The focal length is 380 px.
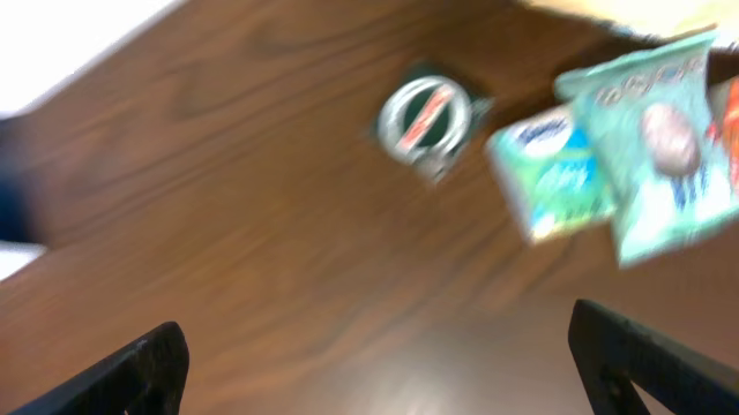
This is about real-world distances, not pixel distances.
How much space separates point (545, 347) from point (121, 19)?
0.440 m

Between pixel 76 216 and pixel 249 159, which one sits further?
pixel 76 216

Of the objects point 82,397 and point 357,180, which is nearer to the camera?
point 82,397

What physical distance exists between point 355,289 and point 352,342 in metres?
0.042

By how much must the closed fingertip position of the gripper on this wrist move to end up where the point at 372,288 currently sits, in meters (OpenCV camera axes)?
(0.005, 0.030, 0.197)

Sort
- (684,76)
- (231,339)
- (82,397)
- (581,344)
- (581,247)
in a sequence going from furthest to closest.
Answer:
(231,339), (581,247), (684,76), (581,344), (82,397)

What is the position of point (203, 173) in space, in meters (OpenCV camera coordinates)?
(-0.144, -0.029, 0.332)

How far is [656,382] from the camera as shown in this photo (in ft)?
0.212

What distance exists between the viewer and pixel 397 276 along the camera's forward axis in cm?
28.7

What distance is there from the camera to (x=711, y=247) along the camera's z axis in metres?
0.235

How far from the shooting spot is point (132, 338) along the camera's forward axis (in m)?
0.347

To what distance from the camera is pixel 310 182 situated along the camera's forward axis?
30.7 centimetres

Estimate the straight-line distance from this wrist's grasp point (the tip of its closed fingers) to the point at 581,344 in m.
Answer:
0.051

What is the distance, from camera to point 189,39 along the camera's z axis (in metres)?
0.339

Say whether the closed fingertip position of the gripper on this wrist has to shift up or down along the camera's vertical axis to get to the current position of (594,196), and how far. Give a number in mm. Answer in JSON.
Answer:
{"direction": "up", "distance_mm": 41}

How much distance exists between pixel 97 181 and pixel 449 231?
0.337 m

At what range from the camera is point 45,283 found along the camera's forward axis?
1.227 feet

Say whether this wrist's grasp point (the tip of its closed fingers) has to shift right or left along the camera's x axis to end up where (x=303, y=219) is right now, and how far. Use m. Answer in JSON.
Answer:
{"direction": "left", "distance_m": 0.051}

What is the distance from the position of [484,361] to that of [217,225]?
9.53 inches

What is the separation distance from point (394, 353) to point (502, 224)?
12.7 centimetres

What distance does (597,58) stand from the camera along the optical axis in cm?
25.4

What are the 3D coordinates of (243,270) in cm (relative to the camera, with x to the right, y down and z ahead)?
(-10.5, 5.5, 31.9)

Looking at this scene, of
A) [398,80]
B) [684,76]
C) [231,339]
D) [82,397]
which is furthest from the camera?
[231,339]

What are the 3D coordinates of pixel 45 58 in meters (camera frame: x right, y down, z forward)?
(-0.286, -0.132, 0.331)

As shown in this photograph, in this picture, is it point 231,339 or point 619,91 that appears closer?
point 619,91

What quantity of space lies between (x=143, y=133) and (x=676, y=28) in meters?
0.415

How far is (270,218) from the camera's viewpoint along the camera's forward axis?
0.315 m
